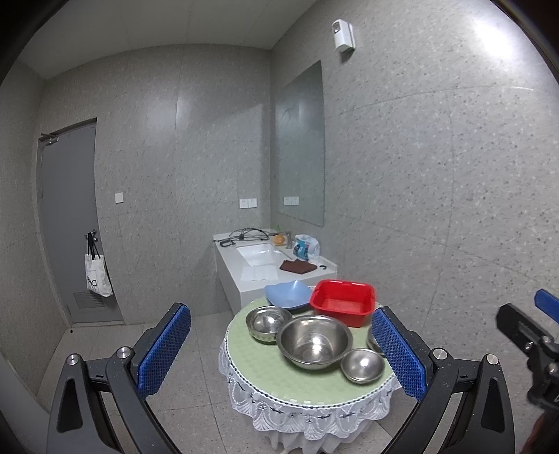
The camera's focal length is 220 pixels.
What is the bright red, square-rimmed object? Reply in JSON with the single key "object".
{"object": "plastic basin"}
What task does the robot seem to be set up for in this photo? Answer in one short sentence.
It seems to be set up to handle or sort the bowls and basins on a round table.
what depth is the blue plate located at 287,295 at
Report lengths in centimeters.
approx. 77.7 centimeters
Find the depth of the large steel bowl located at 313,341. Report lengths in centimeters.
approx. 54.0 centimeters
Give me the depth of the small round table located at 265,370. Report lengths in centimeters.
approx. 43.7 centimeters
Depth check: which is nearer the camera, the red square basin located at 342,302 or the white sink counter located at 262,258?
the red square basin
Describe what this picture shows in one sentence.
A grey-walled room with a round, lace-trimmed table holding metal bowls and coloured basins, next to a white sink counter under a mirror, with a door on the left and dark gripper parts at the edges of the view.
